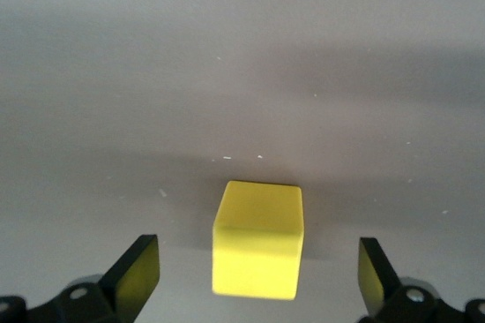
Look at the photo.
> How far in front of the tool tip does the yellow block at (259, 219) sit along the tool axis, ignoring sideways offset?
24 millimetres
